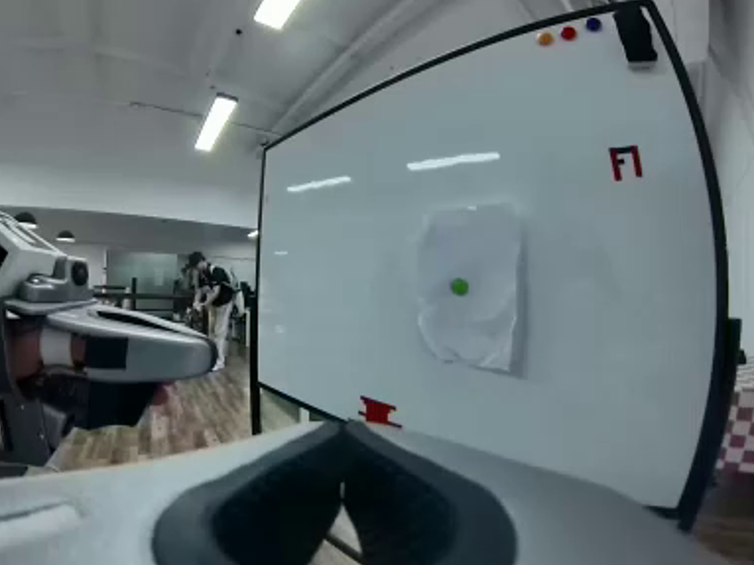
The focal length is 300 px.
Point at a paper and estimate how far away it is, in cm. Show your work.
Pixel: (471, 247)
Opposite edges: (465, 364), (470, 208)
Size in pixels = √((470 − 465)² + (364 − 208)²) = 156 px
True size ≈ 29.5 cm
Distance from the camera = focal length × true size / size in pixels = 300 × 29.5 / 156 = 56.7 cm
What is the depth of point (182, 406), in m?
2.457
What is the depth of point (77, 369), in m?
0.139
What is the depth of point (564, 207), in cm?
43.1
